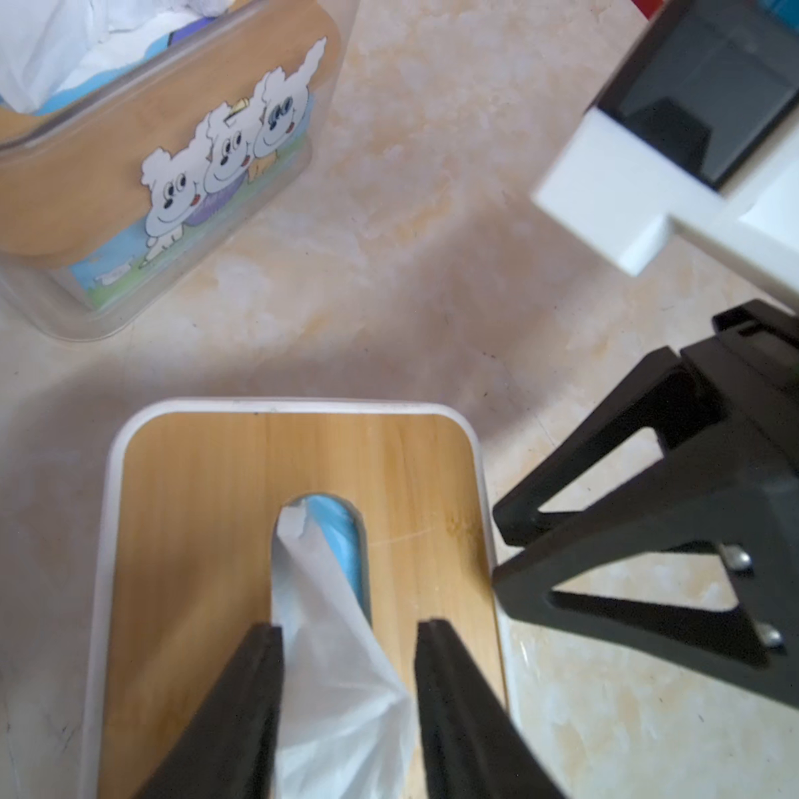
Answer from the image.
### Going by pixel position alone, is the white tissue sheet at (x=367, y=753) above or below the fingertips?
In the photo, the white tissue sheet at (x=367, y=753) is below the fingertips.

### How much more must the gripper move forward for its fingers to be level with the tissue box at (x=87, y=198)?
9.4 centimeters in the pointing direction.

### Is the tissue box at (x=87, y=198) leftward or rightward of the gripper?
For the tissue box at (x=87, y=198), it's left.

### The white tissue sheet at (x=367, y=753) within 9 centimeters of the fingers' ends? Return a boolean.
True

